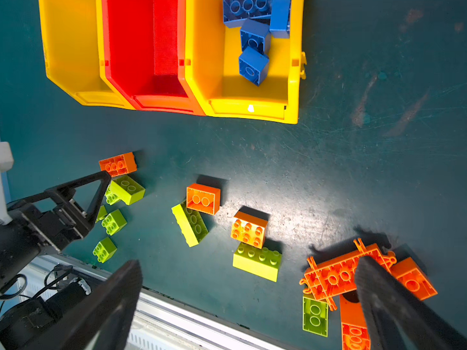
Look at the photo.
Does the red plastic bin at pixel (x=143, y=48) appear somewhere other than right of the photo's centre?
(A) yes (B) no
A

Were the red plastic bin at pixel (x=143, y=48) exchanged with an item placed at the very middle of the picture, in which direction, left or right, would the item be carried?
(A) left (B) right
A

